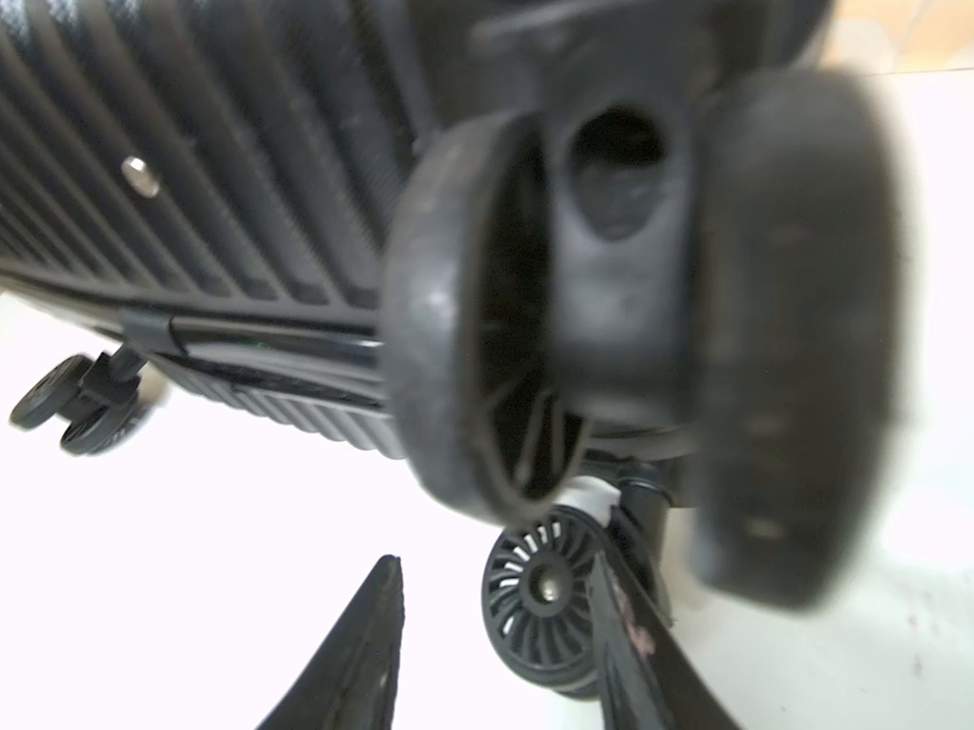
You're looking through the wrist camera. How would you move to aim straight at the small spoked wheel near (x=541, y=596) (millimetres)?
right by 16, then down by 63
In the direction the gripper is pointing, how far off is the small spoked wheel near (x=541, y=596) (millimetres)? Just the number.
41
